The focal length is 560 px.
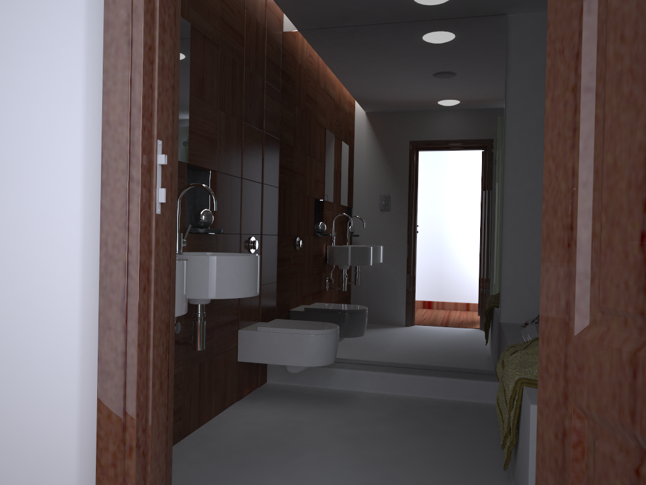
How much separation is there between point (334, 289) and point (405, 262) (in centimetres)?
50

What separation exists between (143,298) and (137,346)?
0.09 meters

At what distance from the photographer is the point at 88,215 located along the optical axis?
1089mm

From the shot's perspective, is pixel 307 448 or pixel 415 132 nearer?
pixel 307 448

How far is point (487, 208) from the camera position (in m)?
3.42

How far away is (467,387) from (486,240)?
0.88 meters

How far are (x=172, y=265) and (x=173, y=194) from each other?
0.48ft

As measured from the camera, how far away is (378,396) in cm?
335

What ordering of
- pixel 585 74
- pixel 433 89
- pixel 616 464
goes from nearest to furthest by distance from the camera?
1. pixel 616 464
2. pixel 585 74
3. pixel 433 89

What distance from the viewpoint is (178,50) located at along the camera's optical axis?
45.8 inches

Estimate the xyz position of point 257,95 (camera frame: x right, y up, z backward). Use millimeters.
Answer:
(-393, 882, -3364)

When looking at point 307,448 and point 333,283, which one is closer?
point 307,448

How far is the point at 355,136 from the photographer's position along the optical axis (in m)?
3.62

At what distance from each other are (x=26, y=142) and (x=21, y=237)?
0.19 meters

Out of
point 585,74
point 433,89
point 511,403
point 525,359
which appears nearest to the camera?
point 585,74

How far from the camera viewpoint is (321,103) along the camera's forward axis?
12.1 feet

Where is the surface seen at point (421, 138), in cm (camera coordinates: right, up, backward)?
(62, 65, -352)

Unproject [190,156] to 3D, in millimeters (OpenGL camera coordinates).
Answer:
(-613, 396, -2594)

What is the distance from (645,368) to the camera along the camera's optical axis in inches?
24.4

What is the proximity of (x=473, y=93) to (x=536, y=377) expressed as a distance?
2043 millimetres

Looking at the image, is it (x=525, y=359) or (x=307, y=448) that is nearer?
(x=525, y=359)

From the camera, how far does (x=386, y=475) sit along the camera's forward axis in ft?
7.35

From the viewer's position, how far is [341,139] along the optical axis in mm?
3650
